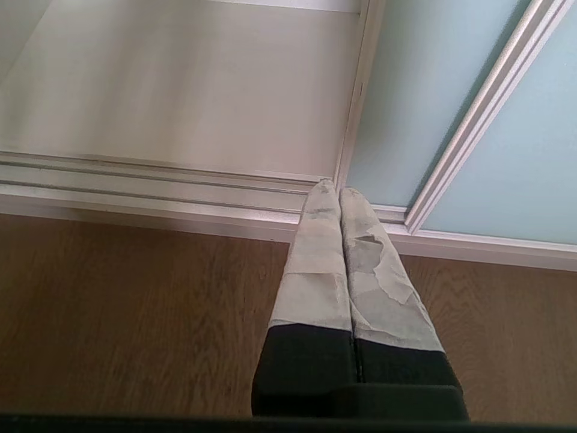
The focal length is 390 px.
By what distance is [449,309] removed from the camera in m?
0.69

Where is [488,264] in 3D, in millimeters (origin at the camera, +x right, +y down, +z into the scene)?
(387, 93, 732)

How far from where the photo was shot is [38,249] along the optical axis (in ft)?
2.37

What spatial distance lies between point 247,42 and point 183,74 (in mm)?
160

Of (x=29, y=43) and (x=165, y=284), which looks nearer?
(x=165, y=284)

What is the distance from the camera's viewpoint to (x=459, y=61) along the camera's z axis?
1.223 feet

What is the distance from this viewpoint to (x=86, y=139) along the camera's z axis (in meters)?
0.74

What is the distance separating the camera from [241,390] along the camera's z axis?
627mm

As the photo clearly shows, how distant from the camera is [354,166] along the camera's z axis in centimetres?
56.3

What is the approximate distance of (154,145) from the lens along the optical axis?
0.74 m

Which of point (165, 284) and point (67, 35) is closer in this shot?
point (165, 284)

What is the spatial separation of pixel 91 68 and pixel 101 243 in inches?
14.78

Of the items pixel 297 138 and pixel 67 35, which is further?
pixel 67 35

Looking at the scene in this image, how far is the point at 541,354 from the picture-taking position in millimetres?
663

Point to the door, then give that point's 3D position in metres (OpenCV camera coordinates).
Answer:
(574, 121), at (0.299, -0.099, 0.389)

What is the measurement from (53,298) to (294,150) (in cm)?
50.5

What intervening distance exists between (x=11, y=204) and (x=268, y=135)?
0.49 m

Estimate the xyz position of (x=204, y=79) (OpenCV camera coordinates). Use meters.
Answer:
(-0.173, -0.283, 0.803)
